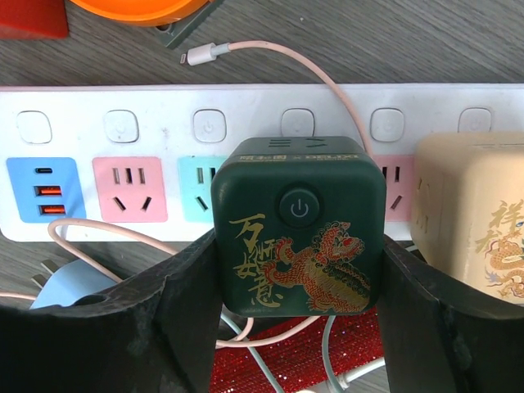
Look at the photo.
Question: If the dark green cube plug were nudged slightly to the left in the image, would the gap between it and the white power strip in the photo shrink?
Answer: yes

Question: Would a rightward swipe starting at the white power strip, as seen by the camera, head toward the dark green cube plug?
Answer: yes

Question: If both were identical tools, which would look smaller to this wrist camera, the white power strip or the dark green cube plug?
Answer: the white power strip

Question: Which of the white power strip or the dark green cube plug would a ball rolled straight from the camera at constant speed take longer to hit, if aimed at each in turn?
Answer: the white power strip

